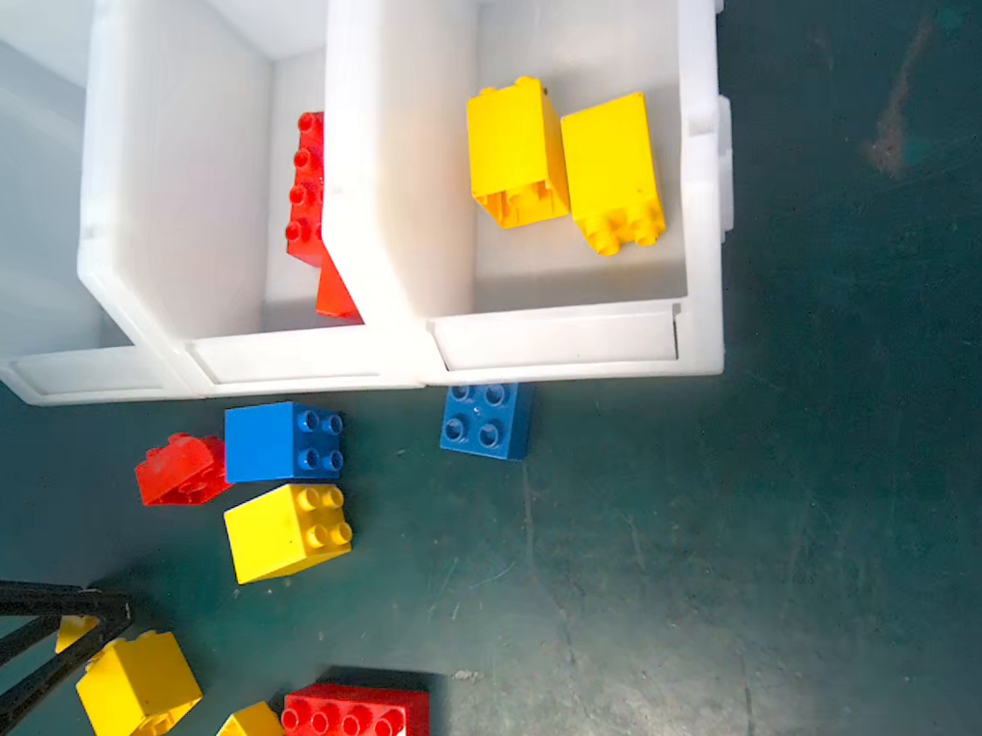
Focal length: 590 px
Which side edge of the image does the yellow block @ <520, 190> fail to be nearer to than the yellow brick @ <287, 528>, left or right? left
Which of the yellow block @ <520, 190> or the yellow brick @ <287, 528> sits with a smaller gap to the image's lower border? the yellow brick
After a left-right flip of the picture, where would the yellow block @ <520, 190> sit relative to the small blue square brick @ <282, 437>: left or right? left
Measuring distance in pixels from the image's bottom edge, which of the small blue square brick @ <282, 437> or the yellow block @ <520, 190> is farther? the yellow block
